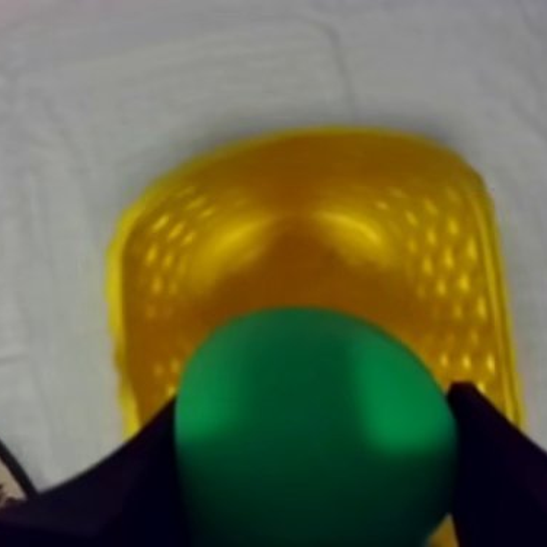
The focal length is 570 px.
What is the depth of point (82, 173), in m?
0.337
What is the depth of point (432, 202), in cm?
29.3
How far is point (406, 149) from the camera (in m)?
0.262
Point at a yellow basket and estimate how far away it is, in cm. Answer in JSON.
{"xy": [326, 217], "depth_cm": 35.0}
